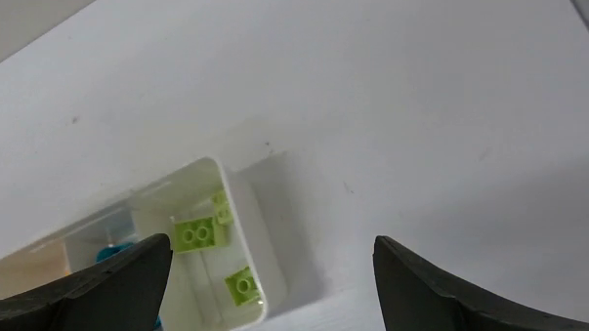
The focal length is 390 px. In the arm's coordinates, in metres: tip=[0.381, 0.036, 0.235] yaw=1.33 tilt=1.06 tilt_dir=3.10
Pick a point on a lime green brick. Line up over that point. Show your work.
Lime green brick: pixel (240, 283)
Spot straight below the gripper: (362, 250)
Gap right in the picture ≈ -0.111 m
Gap up in the picture ≈ -0.030 m
Picture right, in the arm's axes = (cos(yaw), sin(yaw)) = (cos(1.33), sin(1.33)) = (0.238, 0.971)
Picture up, in the arm's axes = (-sin(yaw), cos(yaw)) = (-0.971, 0.238)
Move = gap right × picture right + gap up × picture up = -0.111 × (0.238, 0.971) + (-0.030) × (-0.971, 0.238) = (0.003, -0.115) m
Target = tip + move = (0.381, 0.036) + (0.003, -0.115) = (0.384, -0.079) m
Distance to move = √(0.003² + (-0.115)²) = 0.115 m
Lined up before moving (within 0.02 m)? 0.115 ≥ 0.02, so no
